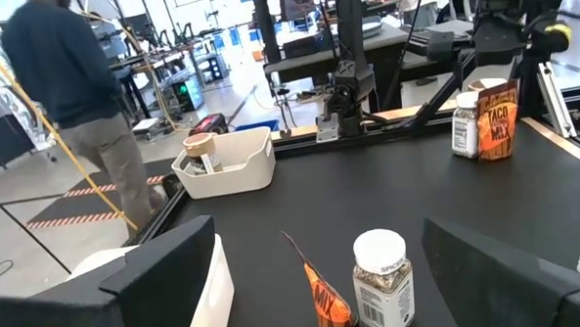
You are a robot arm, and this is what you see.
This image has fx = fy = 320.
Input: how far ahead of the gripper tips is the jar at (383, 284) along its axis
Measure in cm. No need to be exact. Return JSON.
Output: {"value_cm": 13}
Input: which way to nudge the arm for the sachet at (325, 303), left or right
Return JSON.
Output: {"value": "right"}
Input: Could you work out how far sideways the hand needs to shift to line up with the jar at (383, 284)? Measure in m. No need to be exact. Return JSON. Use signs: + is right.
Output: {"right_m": 0.07}
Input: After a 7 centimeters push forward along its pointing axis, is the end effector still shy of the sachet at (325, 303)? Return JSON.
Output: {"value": true}
